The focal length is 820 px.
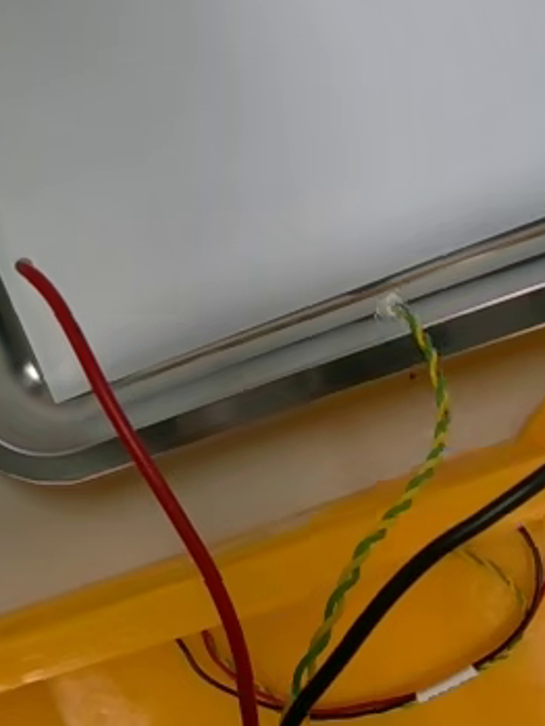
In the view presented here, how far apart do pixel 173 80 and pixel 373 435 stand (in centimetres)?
12.7

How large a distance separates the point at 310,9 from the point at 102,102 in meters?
0.067

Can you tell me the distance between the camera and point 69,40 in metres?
0.252

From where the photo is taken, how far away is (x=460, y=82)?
246 mm

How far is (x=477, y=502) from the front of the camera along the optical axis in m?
0.203

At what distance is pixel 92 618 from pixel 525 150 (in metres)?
0.183

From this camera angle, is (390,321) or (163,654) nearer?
(390,321)

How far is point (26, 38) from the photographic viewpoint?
0.253 meters

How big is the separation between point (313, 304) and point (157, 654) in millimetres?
141

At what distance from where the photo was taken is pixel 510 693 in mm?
287

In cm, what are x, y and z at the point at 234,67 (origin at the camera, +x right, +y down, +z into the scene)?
(-1.1, -8.6, 25.0)

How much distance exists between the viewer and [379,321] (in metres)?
0.246

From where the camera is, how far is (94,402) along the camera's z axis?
268mm

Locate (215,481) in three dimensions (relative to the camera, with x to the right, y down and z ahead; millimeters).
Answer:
(-20, 41, 282)

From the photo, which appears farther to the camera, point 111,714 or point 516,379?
point 111,714

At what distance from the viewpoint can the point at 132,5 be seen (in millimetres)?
249

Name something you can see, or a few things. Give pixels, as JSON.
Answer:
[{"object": "red cable", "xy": [130, 450]}, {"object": "black cable", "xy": [483, 510]}, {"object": "yellow-green twisted cable", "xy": [442, 415]}]
